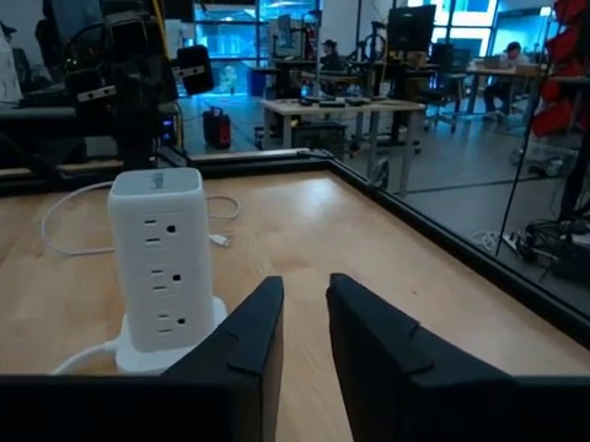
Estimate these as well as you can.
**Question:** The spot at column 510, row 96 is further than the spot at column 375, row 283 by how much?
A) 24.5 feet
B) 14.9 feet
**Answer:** B)

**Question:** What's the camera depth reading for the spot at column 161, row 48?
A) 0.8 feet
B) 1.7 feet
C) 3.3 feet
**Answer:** B)

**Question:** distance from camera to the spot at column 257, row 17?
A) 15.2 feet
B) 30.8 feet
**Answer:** A)

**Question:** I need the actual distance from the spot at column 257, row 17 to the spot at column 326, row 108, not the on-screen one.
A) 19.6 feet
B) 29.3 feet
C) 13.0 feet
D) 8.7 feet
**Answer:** D)

